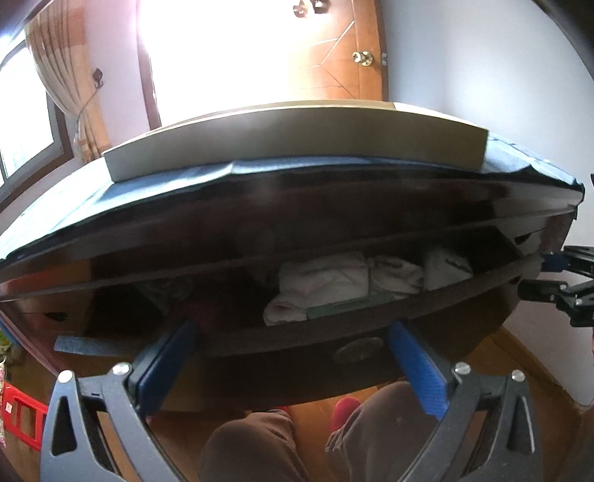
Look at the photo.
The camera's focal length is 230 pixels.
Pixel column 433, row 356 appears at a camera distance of 73 millimetres.
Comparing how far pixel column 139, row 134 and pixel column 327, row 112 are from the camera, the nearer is pixel column 327, row 112.
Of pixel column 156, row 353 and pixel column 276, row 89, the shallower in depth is pixel column 156, row 353.
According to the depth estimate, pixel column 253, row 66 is 1063 millimetres from the camera.
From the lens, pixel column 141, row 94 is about 931 millimetres away.
